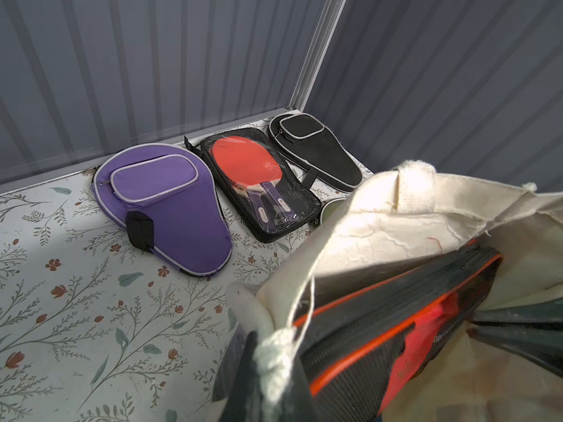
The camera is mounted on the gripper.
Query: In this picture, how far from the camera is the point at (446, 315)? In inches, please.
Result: 6.9 in
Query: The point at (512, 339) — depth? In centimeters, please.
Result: 14.2 cm
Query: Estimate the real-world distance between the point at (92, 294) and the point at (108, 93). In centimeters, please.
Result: 30.6 cm
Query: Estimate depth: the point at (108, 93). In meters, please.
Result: 0.384 m
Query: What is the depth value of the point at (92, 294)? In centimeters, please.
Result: 30.4 cm
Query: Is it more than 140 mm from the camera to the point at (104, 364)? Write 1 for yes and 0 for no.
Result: 1
